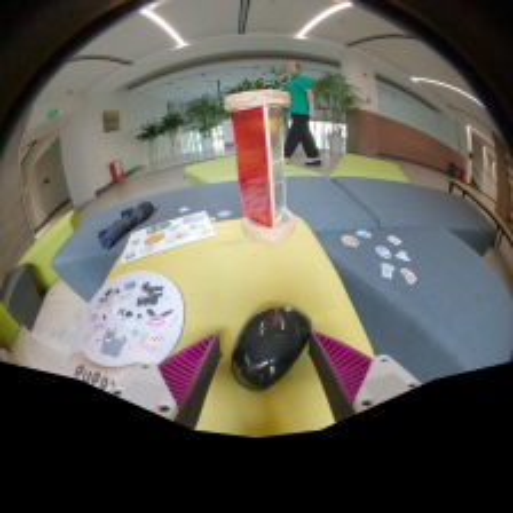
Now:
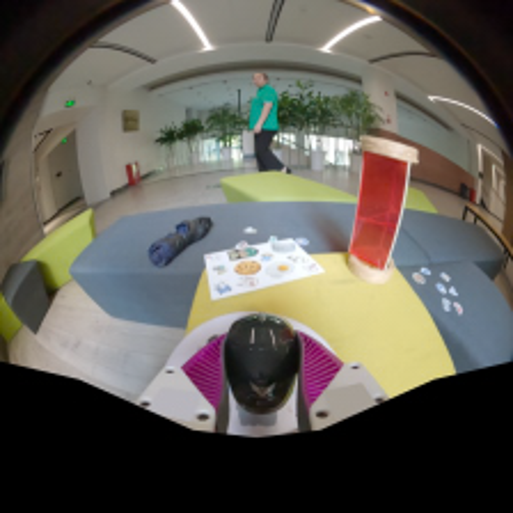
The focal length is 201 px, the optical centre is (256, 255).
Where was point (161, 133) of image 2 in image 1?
[142, 130]
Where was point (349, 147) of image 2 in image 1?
[328, 130]
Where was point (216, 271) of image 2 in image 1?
[132, 244]
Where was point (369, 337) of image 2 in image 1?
[229, 295]
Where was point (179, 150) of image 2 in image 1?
[161, 144]
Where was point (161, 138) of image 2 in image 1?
[142, 134]
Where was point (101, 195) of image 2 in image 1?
[87, 196]
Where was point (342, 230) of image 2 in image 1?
hidden
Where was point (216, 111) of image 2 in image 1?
[195, 103]
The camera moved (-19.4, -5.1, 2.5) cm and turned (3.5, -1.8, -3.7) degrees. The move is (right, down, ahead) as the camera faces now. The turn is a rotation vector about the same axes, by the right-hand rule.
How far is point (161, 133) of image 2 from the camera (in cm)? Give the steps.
In image 1: (142, 130)
Lens distortion: too large to triangulate
Depth ≈ 500.6 cm
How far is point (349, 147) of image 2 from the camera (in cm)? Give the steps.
In image 1: (328, 130)
Lens distortion: too large to triangulate
Depth ≈ 407.1 cm
